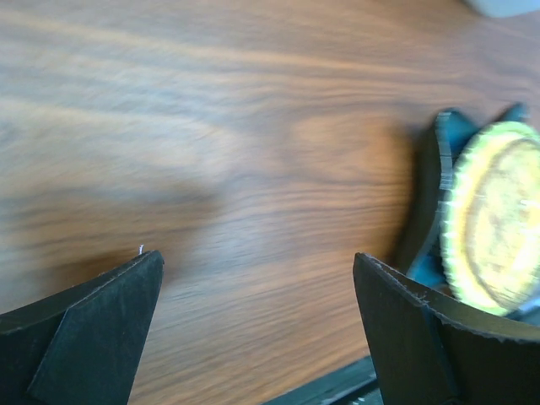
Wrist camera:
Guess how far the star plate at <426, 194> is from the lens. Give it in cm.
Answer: 26.9 centimeters
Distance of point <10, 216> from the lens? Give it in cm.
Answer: 14.0 centimeters
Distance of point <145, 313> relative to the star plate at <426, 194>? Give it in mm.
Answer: 231 millimeters
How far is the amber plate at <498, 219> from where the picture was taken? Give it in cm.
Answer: 31.5 centimeters
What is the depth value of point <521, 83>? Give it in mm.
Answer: 392 millimeters
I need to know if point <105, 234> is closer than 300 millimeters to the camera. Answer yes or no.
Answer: yes
